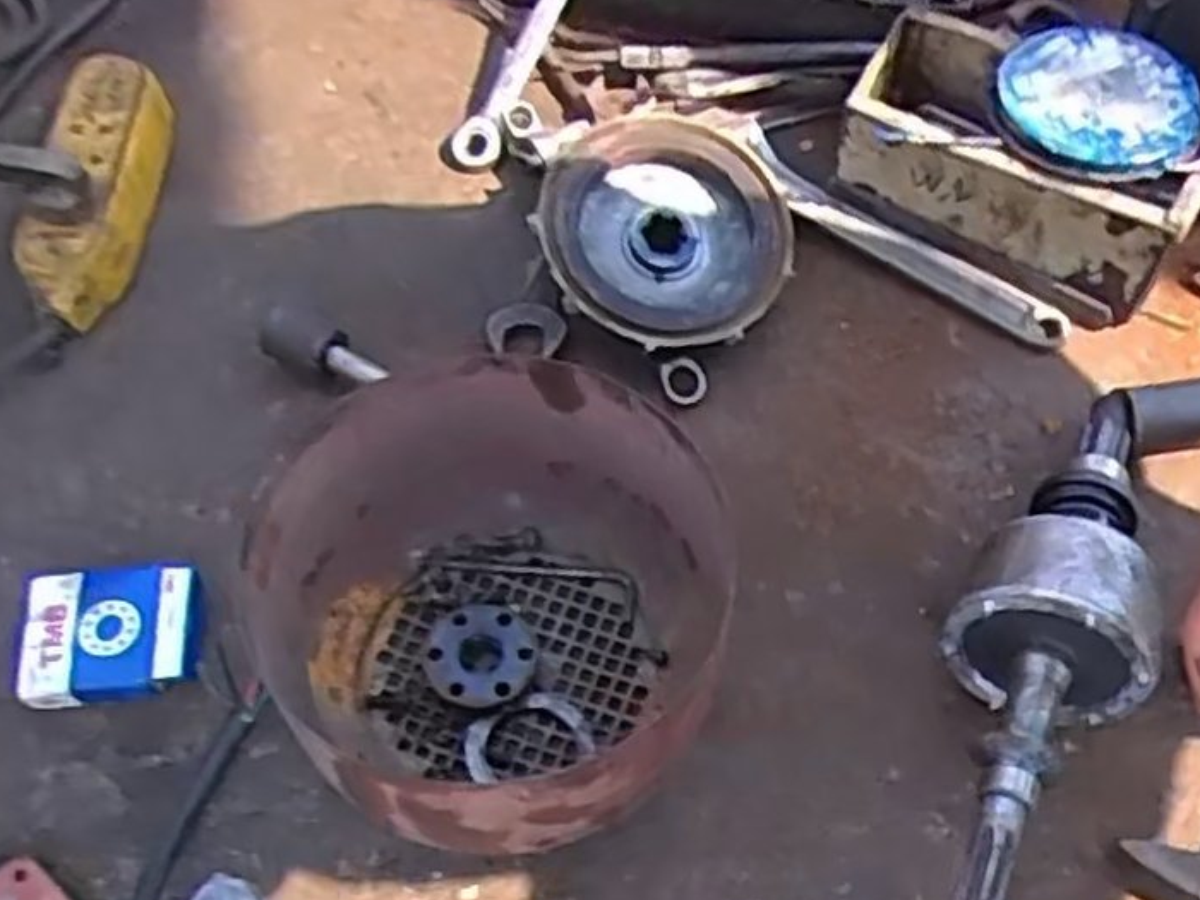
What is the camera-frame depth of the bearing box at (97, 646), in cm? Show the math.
Opposite edges: (18, 638), (201, 638)
Real size across the view ~ 9.2 cm
Size in pixels = 201 - 18 = 183 px
Focal length ~ 1220 px
Depth = focal length * real size / size in pixels = 1220 * 9.2 / 183 = 61.3 cm
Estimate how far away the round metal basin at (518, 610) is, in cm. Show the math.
Opposite edges: (486, 357), (489, 859)
Real size across the view ~ 23.7 cm
Size in pixels = sqrt((489 - 486)**2 + (859 - 357)**2) = 502 px
Depth = focal length * real size / size in pixels = 1220 * 23.7 / 502 = 57.6 cm
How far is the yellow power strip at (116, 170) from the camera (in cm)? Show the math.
Opposite edges: (142, 63), (51, 318)
Real size across the view ~ 16.0 cm
Size in pixels = sqrt((142 - 51)**2 + (318 - 63)**2) = 271 px
Depth = focal length * real size / size in pixels = 1220 * 16.0 / 271 = 72.0 cm
